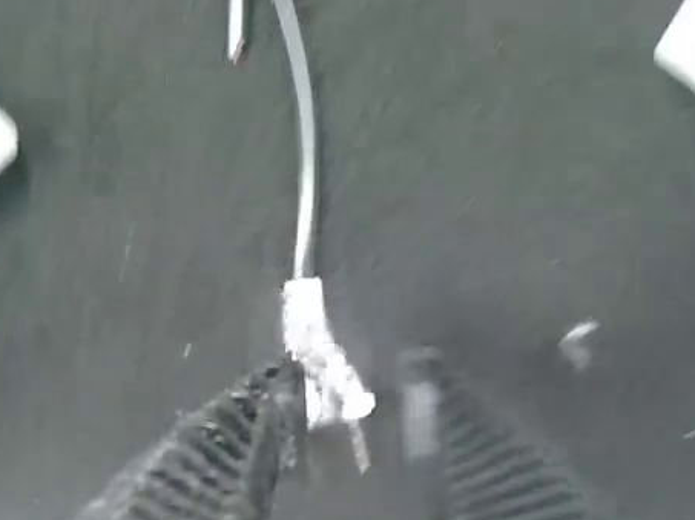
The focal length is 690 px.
Could you estimate how far the spot at pixel (9, 370) is from the camera, in centimeters? Answer: 17.7
How far would I have to move to get from the spot at pixel (102, 102) to the spot at pixel (582, 109) in a straight line, in centimeters? Answer: 13.1
Does the camera see the spot at pixel (166, 45) at a greater distance than the spot at pixel (207, 462)? Write 1 for yes and 0 for no. Answer: 1
distance from camera to the spot at pixel (530, 281), in centimeters? Answer: 20.0
Is the camera more than 10 cm away from the spot at pixel (582, 109)? Write 1 for yes and 0 for no. Answer: 1
How far into the scene is the spot at pixel (362, 206), counting from the camera, in centimeters? Answer: 19.1
